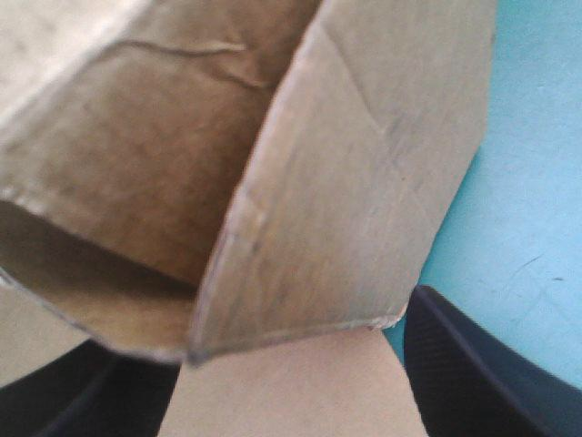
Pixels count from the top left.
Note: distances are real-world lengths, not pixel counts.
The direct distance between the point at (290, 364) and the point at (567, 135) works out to 179 millimeters.
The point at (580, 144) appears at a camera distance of 217 millimeters.
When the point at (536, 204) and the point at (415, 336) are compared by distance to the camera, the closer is the point at (415, 336).
